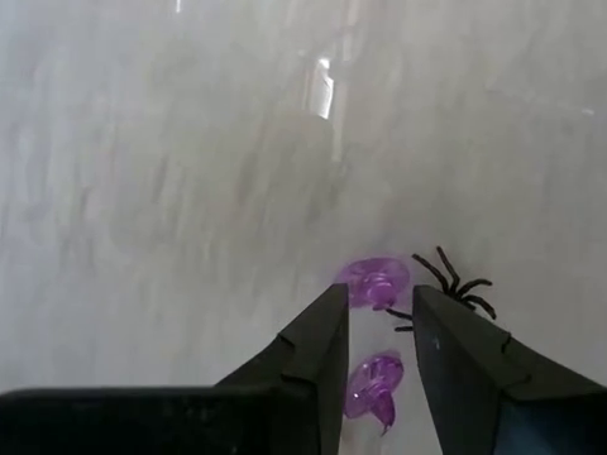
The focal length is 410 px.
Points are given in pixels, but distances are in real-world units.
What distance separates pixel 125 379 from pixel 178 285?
0.033 meters

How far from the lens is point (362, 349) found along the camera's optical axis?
0.423ft

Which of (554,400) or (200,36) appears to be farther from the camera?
(200,36)

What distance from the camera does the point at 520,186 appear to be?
0.124m

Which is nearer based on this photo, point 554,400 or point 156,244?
point 554,400

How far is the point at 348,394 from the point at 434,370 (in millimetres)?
52

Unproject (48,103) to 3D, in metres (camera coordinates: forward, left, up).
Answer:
(0.112, 0.065, 0.032)

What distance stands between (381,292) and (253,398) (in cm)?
9.4

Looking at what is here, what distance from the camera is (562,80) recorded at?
0.120 meters

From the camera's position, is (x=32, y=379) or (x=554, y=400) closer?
(x=554, y=400)

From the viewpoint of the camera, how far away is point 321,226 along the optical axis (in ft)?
0.401

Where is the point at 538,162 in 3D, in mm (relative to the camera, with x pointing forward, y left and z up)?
(124, -75, 21)

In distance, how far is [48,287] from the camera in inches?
4.71

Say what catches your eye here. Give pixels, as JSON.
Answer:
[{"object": "black spider", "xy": [452, 286]}]

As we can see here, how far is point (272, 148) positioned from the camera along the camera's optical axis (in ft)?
0.385

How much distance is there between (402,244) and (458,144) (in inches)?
1.37

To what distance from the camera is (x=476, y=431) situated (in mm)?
65

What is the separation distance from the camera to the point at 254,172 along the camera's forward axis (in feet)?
0.388
